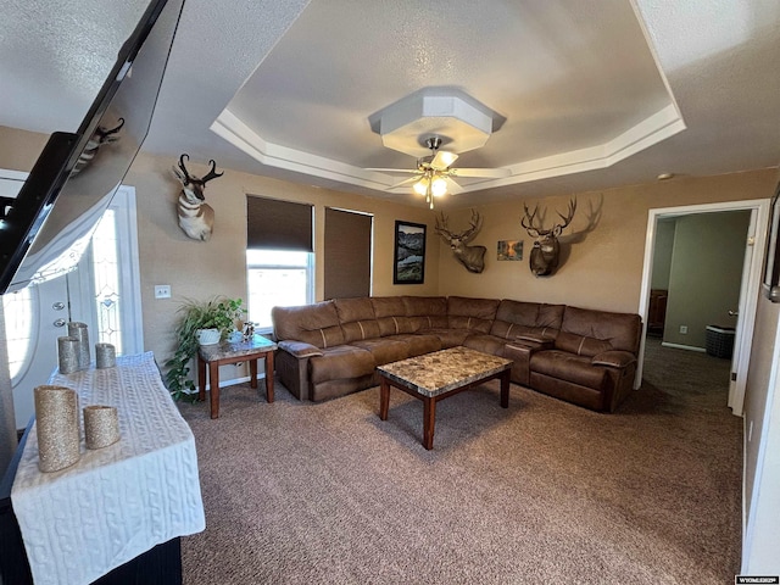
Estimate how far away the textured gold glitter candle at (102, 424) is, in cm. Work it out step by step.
Edge pixels: (101, 405), (101, 449)
Actual size ≈ 15.2 cm
Size in pixels = 449 - 405 = 44 px
Focal length ≈ 310 px
Depth = focal length * actual size / size in pixels = 310 * 15.2 / 44 = 107.1 cm
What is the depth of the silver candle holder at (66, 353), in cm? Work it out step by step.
Edge pixels: (67, 336), (68, 374)
Actual size ≈ 20.6 cm
Size in pixels = sqrt((68 - 67)^2 + (374 - 336)^2) = 38 px
Depth = focal length * actual size / size in pixels = 310 * 20.6 / 38 = 168.1 cm
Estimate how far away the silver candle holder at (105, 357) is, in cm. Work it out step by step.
Edge pixels: (105, 342), (105, 369)
Actual size ≈ 15.3 cm
Size in pixels = 369 - 342 = 27 px
Depth = focal length * actual size / size in pixels = 310 * 15.3 / 27 = 175.7 cm
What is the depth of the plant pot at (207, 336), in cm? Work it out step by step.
Edge pixels: (196, 336), (221, 334)
Actual size ≈ 24.4 cm
Size in pixels = sqrt((221 - 196)^2 + (336 - 334)^2) = 25 px
Depth = focal length * actual size / size in pixels = 310 * 24.4 / 25 = 302.6 cm
